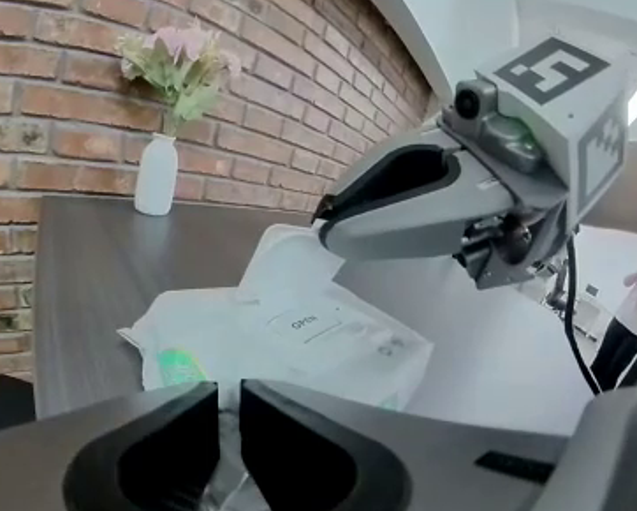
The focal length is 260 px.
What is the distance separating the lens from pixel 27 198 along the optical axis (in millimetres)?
245

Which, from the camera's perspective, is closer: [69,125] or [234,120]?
[69,125]

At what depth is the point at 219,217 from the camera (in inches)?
18.51

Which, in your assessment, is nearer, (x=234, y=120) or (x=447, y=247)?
(x=447, y=247)

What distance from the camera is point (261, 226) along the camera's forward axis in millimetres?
513

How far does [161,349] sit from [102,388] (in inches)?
1.62

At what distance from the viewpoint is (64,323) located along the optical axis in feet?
0.382

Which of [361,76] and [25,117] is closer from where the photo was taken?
[25,117]

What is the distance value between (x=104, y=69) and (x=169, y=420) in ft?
1.609

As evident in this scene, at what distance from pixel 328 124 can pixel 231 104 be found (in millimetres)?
340

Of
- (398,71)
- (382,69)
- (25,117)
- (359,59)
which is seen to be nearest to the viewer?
(25,117)

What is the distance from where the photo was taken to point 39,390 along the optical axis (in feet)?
0.247

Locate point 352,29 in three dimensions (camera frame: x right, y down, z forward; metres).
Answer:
(0.147, -0.654, 0.666)

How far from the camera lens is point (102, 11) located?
0.223m

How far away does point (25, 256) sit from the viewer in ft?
0.884

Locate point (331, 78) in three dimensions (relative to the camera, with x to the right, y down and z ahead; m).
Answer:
(0.064, -0.490, 0.683)

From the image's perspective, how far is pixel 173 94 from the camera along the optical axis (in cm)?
31.4

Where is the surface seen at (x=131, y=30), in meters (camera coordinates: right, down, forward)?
(-0.270, -0.373, 0.273)

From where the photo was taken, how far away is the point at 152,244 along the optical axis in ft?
0.888

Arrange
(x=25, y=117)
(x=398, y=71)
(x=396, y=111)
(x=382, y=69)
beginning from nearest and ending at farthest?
1. (x=25, y=117)
2. (x=382, y=69)
3. (x=398, y=71)
4. (x=396, y=111)

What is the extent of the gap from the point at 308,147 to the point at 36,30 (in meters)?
0.664

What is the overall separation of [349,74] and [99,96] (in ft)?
2.271

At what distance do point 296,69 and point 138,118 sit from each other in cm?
40.9
